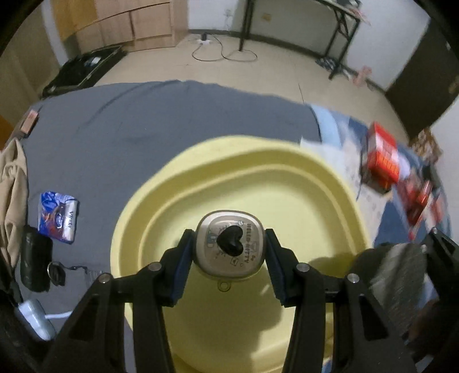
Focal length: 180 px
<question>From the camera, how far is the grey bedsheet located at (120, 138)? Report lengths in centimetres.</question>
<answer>about 18 cm</answer>
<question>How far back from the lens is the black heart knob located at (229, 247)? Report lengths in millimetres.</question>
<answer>about 94 mm</answer>
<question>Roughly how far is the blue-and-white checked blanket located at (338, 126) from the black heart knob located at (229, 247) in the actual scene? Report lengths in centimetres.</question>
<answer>about 25 cm</answer>
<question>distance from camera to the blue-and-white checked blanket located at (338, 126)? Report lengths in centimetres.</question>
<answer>about 22 cm</answer>
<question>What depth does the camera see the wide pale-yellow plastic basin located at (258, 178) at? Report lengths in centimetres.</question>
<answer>about 17 cm</answer>
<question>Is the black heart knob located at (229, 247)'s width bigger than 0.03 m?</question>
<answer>no</answer>
